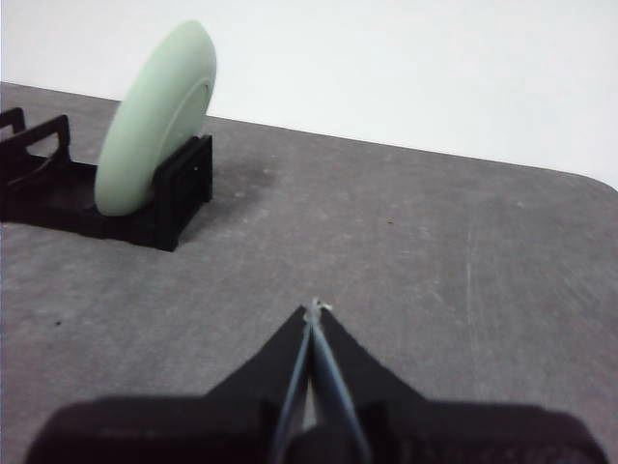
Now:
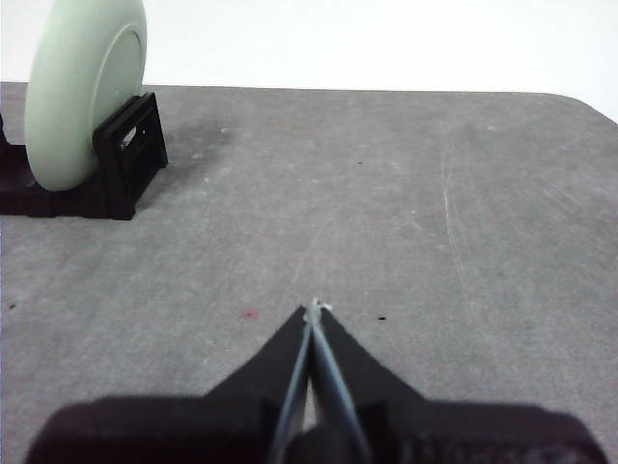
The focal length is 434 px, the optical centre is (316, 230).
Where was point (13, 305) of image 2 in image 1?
[58, 323]
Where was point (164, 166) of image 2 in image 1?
[208, 201]
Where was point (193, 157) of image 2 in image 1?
[236, 195]
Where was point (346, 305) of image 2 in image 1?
hidden
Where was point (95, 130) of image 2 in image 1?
[156, 169]
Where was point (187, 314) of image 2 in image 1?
[215, 355]
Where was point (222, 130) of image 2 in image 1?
[264, 170]
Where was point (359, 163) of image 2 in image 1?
[389, 223]
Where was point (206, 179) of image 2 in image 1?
[245, 219]
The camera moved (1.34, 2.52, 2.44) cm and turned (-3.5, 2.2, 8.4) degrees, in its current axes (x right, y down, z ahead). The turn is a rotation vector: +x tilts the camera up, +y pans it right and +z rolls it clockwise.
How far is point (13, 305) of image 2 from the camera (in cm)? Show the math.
Same point in image 1: (58, 323)
Lens distortion: small
With the camera's turn undone = (58, 323) rotated by (3.5, -2.2, -8.4) degrees = (54, 336)
Parallax in x = 54 - 13 = 41 px
Pixels from centre = 54 - 316 = -262 px
Depth = (focal length * move right - pixels from centre * move ahead) / parallax = (434 * 1.34 - (-262) * 2.44) / 41 = (581.56 - (-639.28)) / 41 = 1220.84 / 41 = 29.8 cm
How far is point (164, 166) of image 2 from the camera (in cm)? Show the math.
Same point in image 1: (208, 201)
Lens distortion: small
With the camera's turn undone = (208, 201) rotated by (3.5, -2.2, -8.4) degrees = (185, 191)
Parallax in y = 191 - 166 = 25 px
Pixels from centre = 191 - 230 = -39 px
Depth = (focal length * move down - pixels from centre * move ahead) / parallax = (434 * 2.52 - (-39) * 2.44) / 25 = (1093.68 - (-95.16)) / 25 = 1188.84 / 25 = 47.6 cm
